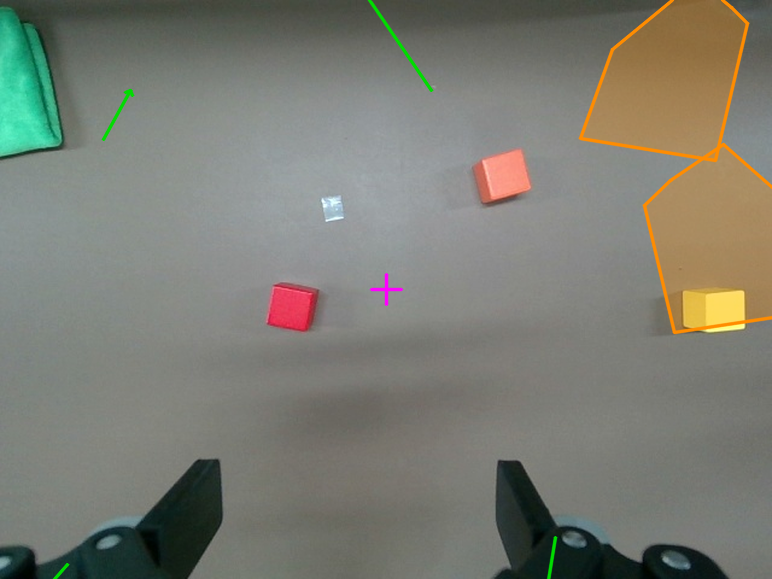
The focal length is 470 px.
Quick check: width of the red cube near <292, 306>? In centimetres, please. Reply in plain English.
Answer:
5.4 cm
